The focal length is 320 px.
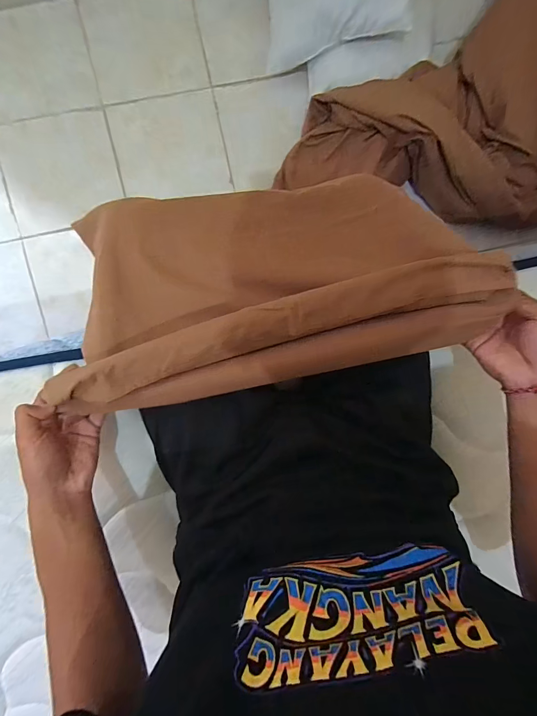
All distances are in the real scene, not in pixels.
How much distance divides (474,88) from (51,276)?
1209 mm

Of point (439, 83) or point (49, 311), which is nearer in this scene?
point (439, 83)

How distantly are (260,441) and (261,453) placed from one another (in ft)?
0.044

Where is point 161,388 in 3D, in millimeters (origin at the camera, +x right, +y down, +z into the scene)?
(-109, 31, 329)

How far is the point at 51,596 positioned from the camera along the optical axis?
311 millimetres

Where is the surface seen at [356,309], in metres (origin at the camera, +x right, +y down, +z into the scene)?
(0.084, -0.046, 0.311)

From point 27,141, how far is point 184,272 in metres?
0.878

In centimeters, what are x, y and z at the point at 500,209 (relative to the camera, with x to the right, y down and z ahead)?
(63.0, -40.2, 87.9)

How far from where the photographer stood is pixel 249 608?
0.225m

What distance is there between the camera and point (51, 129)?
2.838 ft

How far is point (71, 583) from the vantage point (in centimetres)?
31.7

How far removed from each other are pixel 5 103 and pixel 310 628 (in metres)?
1.317

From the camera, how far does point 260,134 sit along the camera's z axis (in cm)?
90.3

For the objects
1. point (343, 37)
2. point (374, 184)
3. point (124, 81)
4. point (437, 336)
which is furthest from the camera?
point (124, 81)

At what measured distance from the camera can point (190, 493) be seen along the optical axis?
36.4 cm

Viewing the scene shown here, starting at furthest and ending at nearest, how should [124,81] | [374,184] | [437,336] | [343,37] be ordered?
[124,81], [343,37], [374,184], [437,336]

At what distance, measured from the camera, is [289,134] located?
0.906 metres

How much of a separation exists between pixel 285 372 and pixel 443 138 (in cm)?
75.7

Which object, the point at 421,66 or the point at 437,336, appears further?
the point at 421,66

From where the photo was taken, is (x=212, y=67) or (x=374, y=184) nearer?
(x=374, y=184)

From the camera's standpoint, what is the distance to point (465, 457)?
1.567ft

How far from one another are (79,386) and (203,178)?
2.712 ft

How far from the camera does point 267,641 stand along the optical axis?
207 mm
